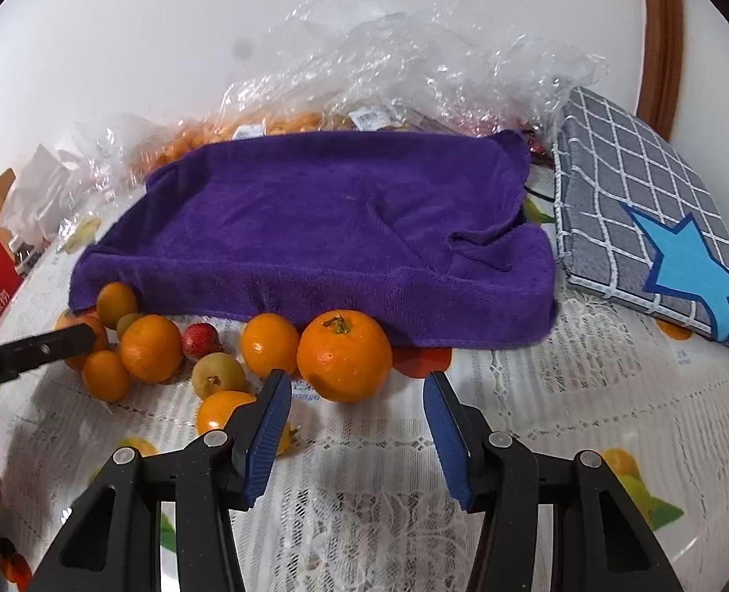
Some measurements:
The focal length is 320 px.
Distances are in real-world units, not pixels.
The distance of the spot at pixel <136, 299> from the spot at pixel <338, 67> is about 361 mm.
Taking depth into account, the spot at pixel <204, 192> and the spot at pixel <350, 52> are 260 mm apart.
Seen from the camera, the spot at pixel <504, 87> lies at a depth of 257 mm.
Seen from the camera, the spot at pixel <136, 299> lies at a depth of 187 mm.
